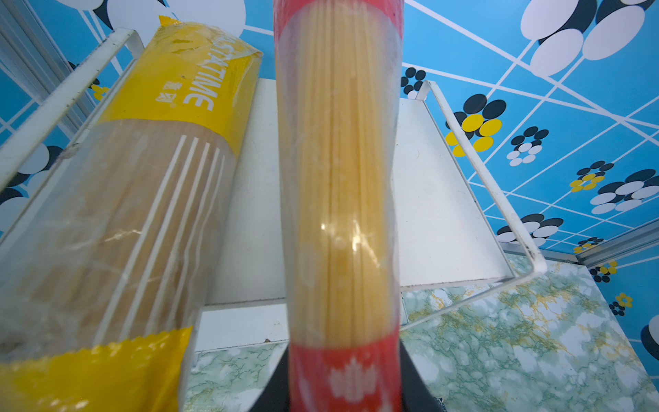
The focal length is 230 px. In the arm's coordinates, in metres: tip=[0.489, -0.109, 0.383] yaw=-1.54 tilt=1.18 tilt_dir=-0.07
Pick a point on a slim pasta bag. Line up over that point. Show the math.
Slim pasta bag: at (108, 265)
Going straight down, the gripper lands at: (287, 380)
Gap right in the image ≈ -0.084 m
Gap up in the image ≈ 0.012 m
Image right, in the arm's axes = (cos(yaw), sin(yaw)) = (cos(-1.54), sin(-1.54)) = (0.031, -1.000)
Image up, in the arm's axes = (-sin(yaw), cos(yaw)) = (1.000, 0.031)
Move = gap right · image right + gap up · image up = -0.084 · (0.031, -1.000) + 0.012 · (1.000, 0.031) = (0.009, 0.084) m
Goal = tip + move = (0.489, -0.109) + (0.009, 0.084) = (0.498, -0.025) m
Length of the move = √(0.009² + 0.084²) = 0.084 m
Lined up to begin with (within 0.02 m)? 0.084 ≥ 0.02, so no
